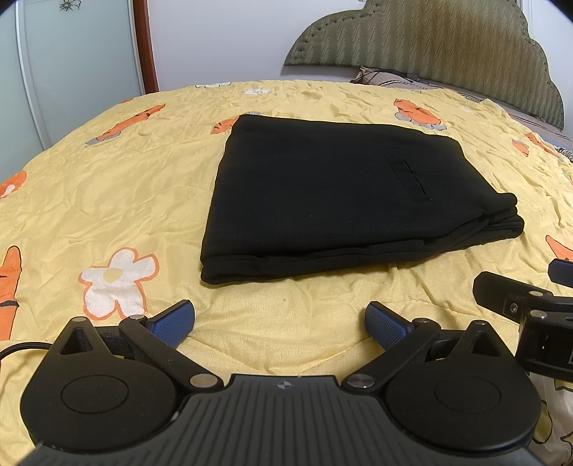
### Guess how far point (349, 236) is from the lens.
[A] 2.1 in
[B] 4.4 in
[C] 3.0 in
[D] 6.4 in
[D] 6.4 in

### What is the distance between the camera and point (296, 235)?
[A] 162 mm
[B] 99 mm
[A] 162 mm

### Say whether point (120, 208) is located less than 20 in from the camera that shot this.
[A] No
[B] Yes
[B] Yes

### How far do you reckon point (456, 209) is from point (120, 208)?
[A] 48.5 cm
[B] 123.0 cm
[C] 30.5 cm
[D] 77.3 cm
[C] 30.5 cm

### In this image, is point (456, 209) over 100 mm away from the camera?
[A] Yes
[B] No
[A] Yes

